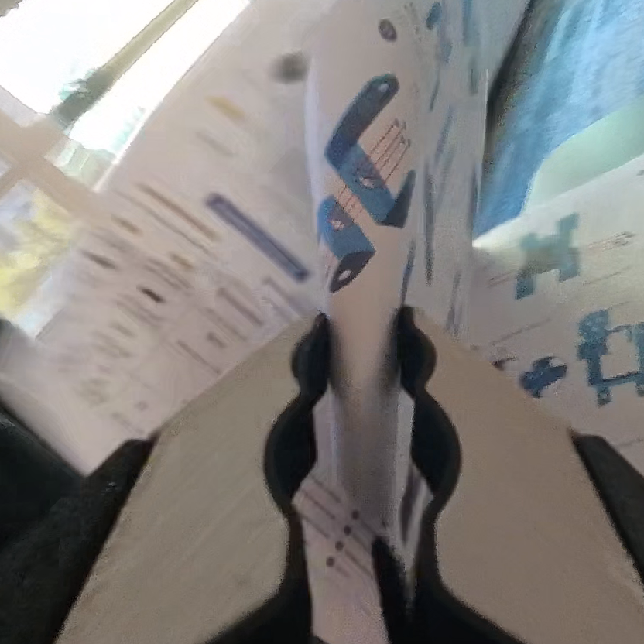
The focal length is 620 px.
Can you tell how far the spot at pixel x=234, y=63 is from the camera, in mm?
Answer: 196
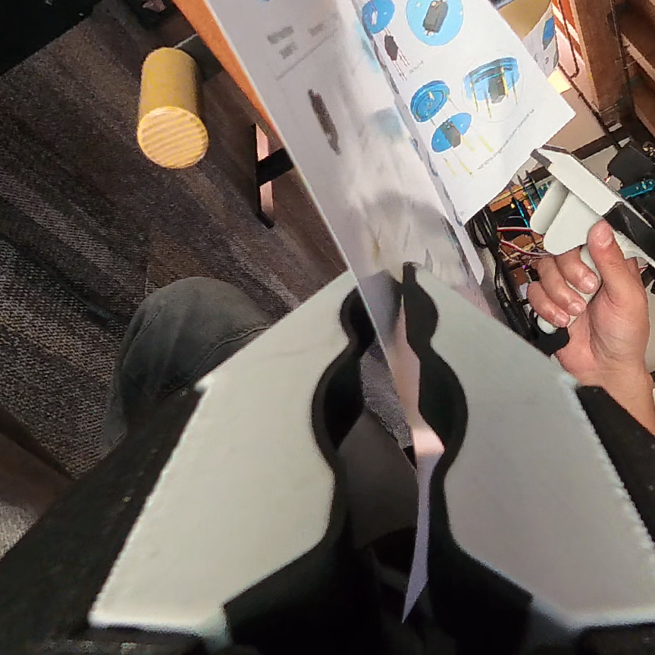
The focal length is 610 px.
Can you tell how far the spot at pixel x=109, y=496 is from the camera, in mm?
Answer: 81
